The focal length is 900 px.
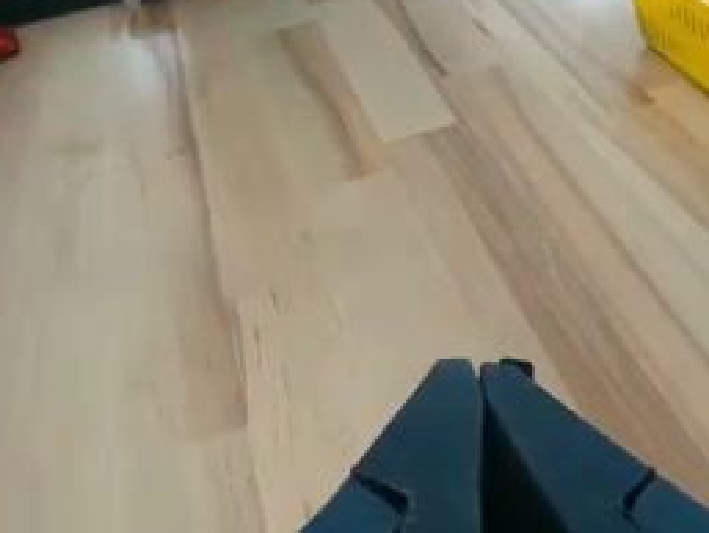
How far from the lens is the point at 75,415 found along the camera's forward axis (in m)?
0.35

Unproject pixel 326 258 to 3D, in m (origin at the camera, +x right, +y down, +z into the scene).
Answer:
(-0.012, -0.004, 0.394)

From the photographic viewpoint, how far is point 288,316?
0.37 metres

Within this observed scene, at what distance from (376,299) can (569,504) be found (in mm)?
298

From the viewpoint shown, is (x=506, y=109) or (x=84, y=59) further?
(x=84, y=59)

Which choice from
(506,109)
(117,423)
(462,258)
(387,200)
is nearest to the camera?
(117,423)

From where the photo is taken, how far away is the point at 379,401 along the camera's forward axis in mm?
324

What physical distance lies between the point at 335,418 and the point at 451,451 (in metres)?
0.24

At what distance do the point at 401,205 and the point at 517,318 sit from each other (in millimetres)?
97

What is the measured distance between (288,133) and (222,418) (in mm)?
201

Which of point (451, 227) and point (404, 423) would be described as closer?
point (404, 423)

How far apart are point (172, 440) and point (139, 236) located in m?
0.14

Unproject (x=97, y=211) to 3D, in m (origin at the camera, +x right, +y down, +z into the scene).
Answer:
(-0.129, -0.028, 0.459)

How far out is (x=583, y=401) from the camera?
12.06 inches

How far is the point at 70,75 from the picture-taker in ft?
1.97

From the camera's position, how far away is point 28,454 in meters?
0.34

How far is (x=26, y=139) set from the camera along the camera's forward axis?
0.54m

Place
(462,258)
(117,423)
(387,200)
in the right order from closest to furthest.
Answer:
(117,423), (462,258), (387,200)

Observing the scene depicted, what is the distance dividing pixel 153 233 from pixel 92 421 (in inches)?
4.64

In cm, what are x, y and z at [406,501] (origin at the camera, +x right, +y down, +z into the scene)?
(0.4, 1.8, 7.0)

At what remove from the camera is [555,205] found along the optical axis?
396mm

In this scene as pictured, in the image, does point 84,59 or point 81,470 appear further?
point 84,59

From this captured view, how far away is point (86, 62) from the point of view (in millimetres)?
613
